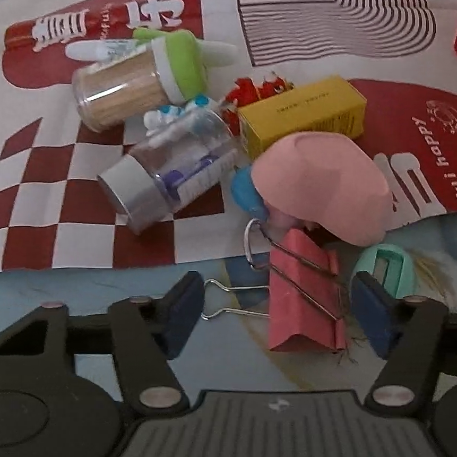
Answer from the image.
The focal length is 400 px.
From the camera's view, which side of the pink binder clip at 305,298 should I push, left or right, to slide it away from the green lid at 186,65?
left
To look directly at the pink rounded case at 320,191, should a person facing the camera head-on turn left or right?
left
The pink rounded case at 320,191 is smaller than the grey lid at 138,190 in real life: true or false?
false
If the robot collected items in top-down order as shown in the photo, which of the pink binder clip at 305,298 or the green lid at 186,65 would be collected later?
the pink binder clip
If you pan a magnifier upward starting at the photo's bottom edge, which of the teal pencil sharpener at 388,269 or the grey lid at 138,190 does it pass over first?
the teal pencil sharpener
